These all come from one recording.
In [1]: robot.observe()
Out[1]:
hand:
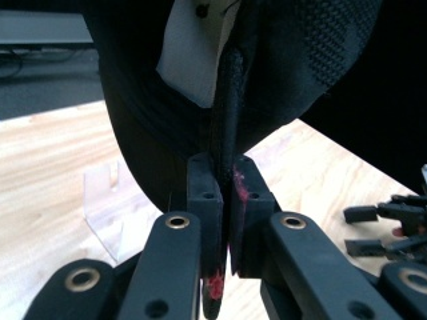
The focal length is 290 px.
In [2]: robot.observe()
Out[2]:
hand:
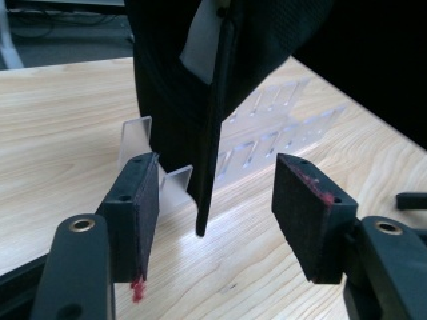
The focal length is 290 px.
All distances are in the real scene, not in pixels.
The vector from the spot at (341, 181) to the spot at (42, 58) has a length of 1.564 m.
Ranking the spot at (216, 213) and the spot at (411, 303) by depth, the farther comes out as the spot at (216, 213).
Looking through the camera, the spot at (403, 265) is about 0.059 m away.
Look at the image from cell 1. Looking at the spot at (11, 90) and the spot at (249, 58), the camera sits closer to the spot at (249, 58).
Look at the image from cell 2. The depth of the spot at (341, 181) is 0.394 m.
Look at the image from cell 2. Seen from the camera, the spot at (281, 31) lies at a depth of 0.115 m.
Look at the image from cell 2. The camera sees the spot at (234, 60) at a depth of 0.125 m.
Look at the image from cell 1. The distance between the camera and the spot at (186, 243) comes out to 0.064 m.
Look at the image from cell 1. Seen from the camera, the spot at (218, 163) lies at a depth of 0.095 m.
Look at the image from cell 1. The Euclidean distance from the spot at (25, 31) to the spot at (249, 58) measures 1.746 m.
